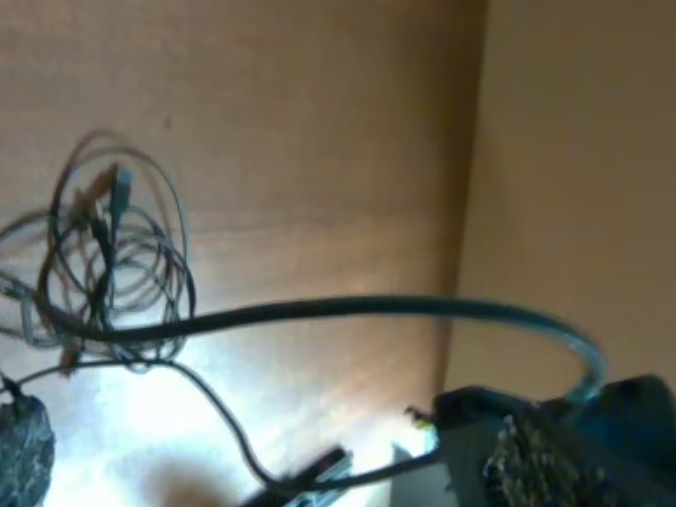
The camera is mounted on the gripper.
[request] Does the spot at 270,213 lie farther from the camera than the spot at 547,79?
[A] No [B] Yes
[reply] [A]
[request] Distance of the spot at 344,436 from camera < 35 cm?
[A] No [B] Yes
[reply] [A]
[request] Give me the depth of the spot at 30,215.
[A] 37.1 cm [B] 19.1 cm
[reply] [A]
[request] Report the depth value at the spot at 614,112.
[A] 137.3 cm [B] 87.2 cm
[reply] [B]
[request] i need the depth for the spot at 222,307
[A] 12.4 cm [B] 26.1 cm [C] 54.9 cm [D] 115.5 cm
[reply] [C]
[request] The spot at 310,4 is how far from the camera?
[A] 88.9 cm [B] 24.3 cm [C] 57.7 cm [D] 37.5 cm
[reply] [C]
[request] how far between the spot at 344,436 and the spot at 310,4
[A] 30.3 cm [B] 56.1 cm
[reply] [B]
